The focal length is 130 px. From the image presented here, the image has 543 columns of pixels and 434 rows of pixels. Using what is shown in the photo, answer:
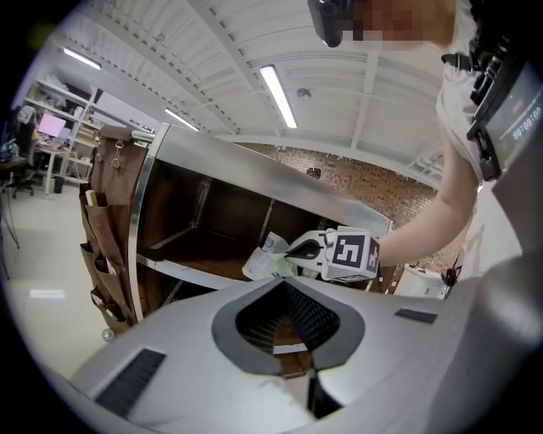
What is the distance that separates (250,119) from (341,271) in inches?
133.39

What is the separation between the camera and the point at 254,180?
0.802ft

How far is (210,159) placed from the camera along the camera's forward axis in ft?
0.714

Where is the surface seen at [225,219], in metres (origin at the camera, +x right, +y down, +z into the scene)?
(-0.273, 0.023, 0.632)

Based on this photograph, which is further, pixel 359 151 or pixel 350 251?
pixel 359 151

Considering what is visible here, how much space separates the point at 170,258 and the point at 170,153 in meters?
0.260

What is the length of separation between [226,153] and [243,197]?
434 mm

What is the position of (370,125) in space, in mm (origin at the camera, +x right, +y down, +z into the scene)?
(1507, -1471, 1570)

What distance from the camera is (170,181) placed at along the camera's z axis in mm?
299

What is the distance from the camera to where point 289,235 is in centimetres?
71.2

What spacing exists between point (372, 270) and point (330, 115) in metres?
2.495

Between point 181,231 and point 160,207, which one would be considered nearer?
point 160,207

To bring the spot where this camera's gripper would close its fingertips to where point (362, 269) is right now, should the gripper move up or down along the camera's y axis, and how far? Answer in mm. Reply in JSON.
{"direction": "down", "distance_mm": 25}

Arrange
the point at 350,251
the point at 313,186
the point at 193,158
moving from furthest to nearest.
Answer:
the point at 313,186 > the point at 193,158 > the point at 350,251

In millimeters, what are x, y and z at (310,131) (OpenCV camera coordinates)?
(690, -1771, 2384)

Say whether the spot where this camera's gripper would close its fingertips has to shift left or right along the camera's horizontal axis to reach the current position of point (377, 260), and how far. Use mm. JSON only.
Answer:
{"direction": "right", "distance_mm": 170}

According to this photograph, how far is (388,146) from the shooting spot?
1.765 metres

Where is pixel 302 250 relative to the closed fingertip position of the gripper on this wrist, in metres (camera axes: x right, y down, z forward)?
(0.051, 0.032, 0.193)

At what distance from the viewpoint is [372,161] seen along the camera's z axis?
203.7 centimetres

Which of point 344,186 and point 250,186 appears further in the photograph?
point 344,186

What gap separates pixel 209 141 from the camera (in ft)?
0.691

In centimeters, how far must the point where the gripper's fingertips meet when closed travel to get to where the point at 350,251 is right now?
13.1

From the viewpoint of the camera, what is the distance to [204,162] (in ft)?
0.708

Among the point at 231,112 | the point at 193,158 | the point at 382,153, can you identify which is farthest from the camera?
the point at 231,112

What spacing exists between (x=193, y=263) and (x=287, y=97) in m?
2.035

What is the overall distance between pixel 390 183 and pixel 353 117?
1.396 meters

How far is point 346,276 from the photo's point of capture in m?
0.179
